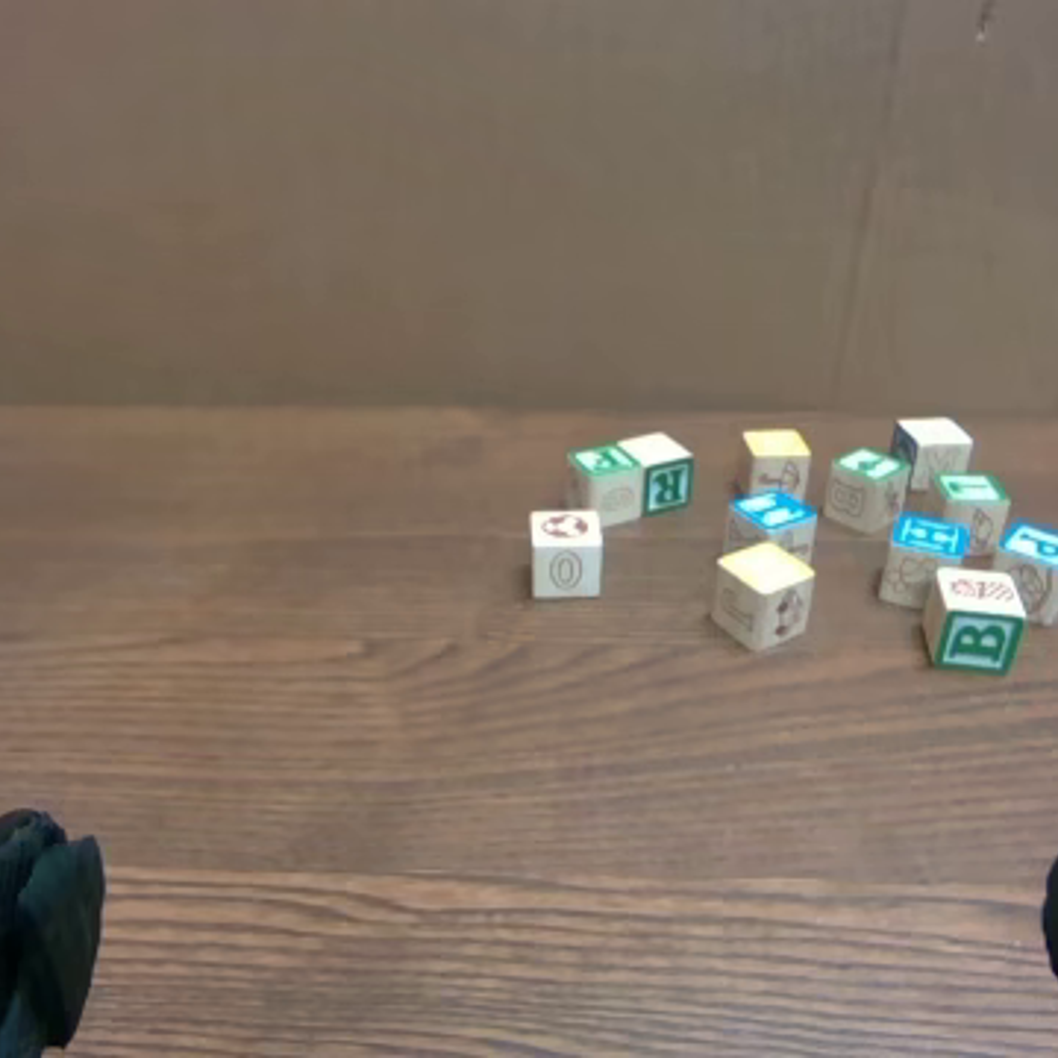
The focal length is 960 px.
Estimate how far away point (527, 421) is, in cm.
60.9
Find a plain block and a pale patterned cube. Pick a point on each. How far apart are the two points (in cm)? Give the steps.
Plain block: pixel (865, 501), depth ≈ 47.6 cm
Pale patterned cube: pixel (565, 530), depth ≈ 42.7 cm
Offset across the image ≈ 15.2 cm
Depth offset = 47.6 − 42.7 = 4.9 cm
Total distance = √(offset across the image² + depth offset²) = √(15.2² + 4.9²) = 16.0 cm
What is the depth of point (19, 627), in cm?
41.9
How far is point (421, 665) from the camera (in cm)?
39.4
